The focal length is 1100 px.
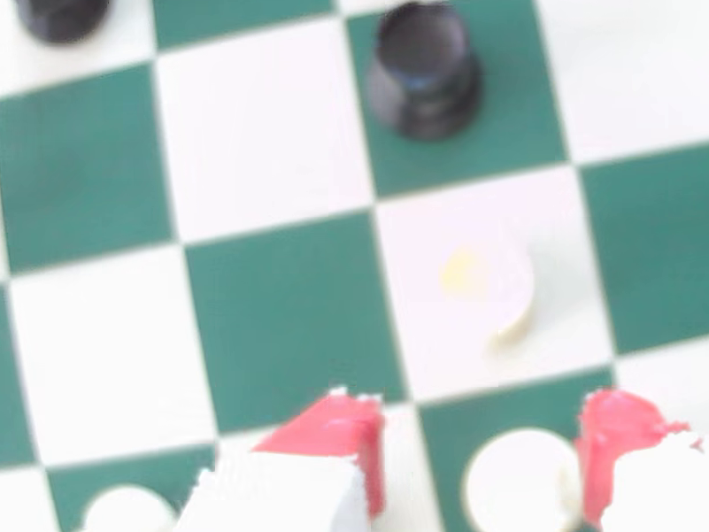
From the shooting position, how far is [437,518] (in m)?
0.196

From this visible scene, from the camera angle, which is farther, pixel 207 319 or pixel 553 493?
pixel 207 319

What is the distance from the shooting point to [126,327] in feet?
0.671

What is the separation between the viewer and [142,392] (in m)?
0.203

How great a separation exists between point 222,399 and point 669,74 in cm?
10.4

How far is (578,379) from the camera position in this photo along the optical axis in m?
0.196

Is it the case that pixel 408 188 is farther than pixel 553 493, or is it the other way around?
pixel 408 188

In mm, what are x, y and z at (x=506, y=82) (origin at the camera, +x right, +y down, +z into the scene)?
(28, -34, 202)

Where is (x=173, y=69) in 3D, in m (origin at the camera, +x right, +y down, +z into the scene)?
(-0.036, -0.038, 0.208)

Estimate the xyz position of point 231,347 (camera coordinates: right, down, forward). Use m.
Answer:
(-0.023, 0.015, 0.202)

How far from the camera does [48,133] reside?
0.209m

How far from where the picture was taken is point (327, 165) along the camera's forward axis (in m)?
0.204

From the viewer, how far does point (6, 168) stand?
8.25 inches

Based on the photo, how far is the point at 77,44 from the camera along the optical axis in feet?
0.690

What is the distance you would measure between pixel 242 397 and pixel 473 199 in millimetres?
56

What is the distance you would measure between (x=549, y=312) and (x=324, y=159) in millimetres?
50

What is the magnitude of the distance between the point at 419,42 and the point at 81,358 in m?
0.089

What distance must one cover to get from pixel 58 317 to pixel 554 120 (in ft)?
0.337

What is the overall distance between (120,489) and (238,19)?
0.094m

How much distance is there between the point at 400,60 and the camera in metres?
0.174

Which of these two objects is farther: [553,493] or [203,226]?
[203,226]
